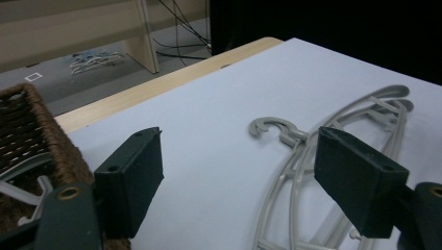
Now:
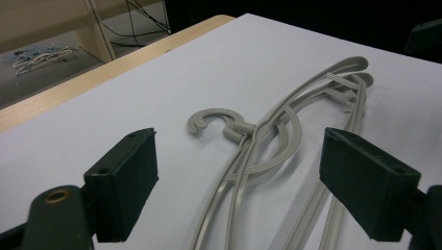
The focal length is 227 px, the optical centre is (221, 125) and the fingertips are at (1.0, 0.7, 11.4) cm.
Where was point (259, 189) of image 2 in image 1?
[312, 183]
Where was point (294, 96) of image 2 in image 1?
[341, 113]
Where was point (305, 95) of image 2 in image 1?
[351, 113]
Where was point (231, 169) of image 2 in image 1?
[288, 165]
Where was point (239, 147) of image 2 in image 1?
[294, 150]
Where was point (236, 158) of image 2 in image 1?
[291, 158]
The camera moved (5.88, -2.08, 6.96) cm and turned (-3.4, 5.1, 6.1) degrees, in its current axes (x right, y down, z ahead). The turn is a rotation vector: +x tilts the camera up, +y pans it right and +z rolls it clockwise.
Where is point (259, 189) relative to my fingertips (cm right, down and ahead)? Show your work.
In image 1: (312, 183)
Lens distortion: small
Without the rotation = (312, 183) rotated by (3.4, -5.1, -6.1) degrees = (293, 159)
Shift in x = 293 - 259 = 34 px
Pixels from centre = 293 - 221 = 72 px
Depth = (focal length * move right - pixels from centre * move ahead) / shift = (227 * 5.88 - 72 * 6.96) / 34 = (1334.76 - 501.12) / 34 = 833.64 / 34 = 24.5 cm
Right of the camera = (x - centre x) * depth / focal length = (259 - 221) * 24.5 / 227 = 4.1 cm
Down from the camera = (y - centre y) * depth / focal length = (189 - 125) * 24.5 / 227 = 6.9 cm
Offset = (right, down, depth) - fingertips = (4.1, 6.9, 24.5) - (1.0, 0.7, 11.4) = (3.1, 6.2, 13.1) cm
Would closing now pinch that exact spot? no
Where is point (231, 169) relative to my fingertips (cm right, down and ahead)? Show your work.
In image 1: (288, 165)
Lens distortion: small
Without the rotation = (288, 165) rotated by (3.4, -5.1, -6.1) degrees = (269, 144)
Shift in x = 269 - 231 = 38 px
Pixels from centre = 269 - 221 = 48 px
Depth = (focal length * move right - pixels from centre * move ahead) / shift = (227 * 5.88 - 48 * 6.96) / 38 = (1334.76 - 334.08) / 38 = 1000.68 / 38 = 26.3 cm
Right of the camera = (x - centre x) * depth / focal length = (231 - 221) * 26.3 / 227 = 1.2 cm
Down from the camera = (y - centre y) * depth / focal length = (169 - 125) * 26.3 / 227 = 5.1 cm
Offset = (right, down, depth) - fingertips = (1.2, 5.1, 26.3) - (1.0, 0.7, 11.4) = (0.2, 4.4, 14.9) cm
Would closing now pinch that exact spot? no
